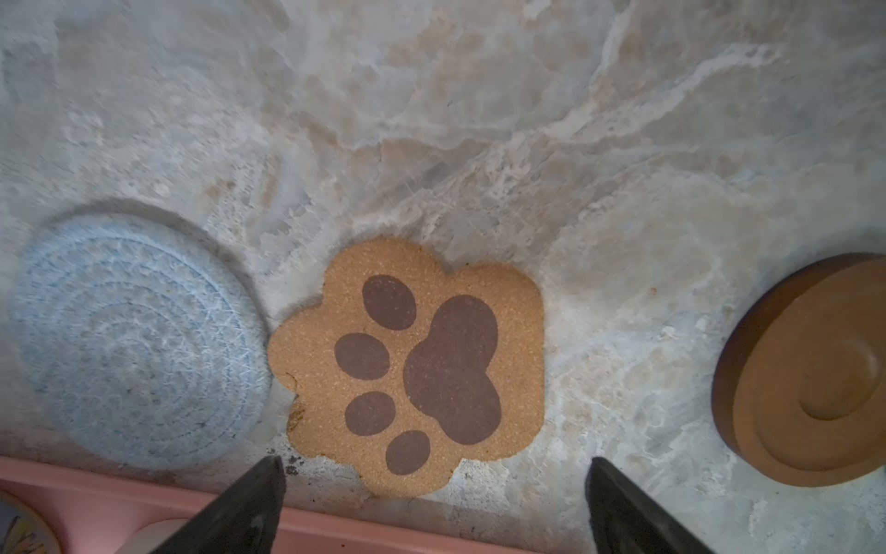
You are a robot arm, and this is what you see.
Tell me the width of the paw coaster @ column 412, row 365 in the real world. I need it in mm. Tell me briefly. Something like 122 mm.
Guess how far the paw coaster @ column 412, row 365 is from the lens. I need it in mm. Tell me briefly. Roughly 136 mm.
